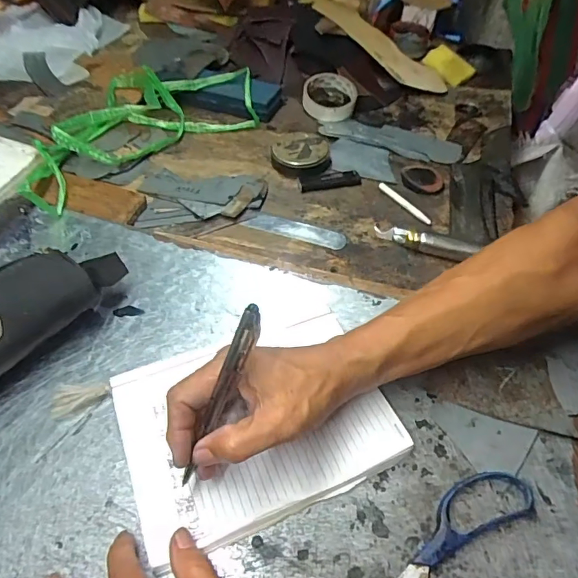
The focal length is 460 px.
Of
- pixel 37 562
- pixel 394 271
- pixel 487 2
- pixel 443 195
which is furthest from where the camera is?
pixel 487 2

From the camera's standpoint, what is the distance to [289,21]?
0.80 m

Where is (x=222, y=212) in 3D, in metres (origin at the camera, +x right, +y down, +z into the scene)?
(-0.079, -0.092, 0.554)

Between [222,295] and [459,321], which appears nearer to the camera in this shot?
[459,321]

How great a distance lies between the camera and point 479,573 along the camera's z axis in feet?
0.98

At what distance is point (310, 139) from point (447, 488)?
0.45m

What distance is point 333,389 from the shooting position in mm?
308

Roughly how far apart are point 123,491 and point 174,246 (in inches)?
9.66

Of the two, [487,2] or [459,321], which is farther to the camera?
[487,2]

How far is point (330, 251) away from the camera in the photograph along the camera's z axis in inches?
20.58

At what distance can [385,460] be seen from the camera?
336 mm

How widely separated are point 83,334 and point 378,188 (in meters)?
0.39

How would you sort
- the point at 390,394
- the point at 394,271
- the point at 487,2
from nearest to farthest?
the point at 390,394, the point at 394,271, the point at 487,2

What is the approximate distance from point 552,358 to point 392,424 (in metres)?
0.15

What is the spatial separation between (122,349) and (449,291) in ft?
0.92

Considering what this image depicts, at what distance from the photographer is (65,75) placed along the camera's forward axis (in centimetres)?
75.3

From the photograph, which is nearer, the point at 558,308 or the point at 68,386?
the point at 558,308

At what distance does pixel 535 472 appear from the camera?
1.097ft

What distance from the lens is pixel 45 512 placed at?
1.062 ft

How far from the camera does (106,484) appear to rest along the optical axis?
337 millimetres

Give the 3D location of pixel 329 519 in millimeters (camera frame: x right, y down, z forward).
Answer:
(28, 160, 321)

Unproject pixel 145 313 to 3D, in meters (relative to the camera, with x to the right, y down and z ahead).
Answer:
(-0.136, 0.024, 0.438)

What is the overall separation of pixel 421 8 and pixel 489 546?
36.56 inches
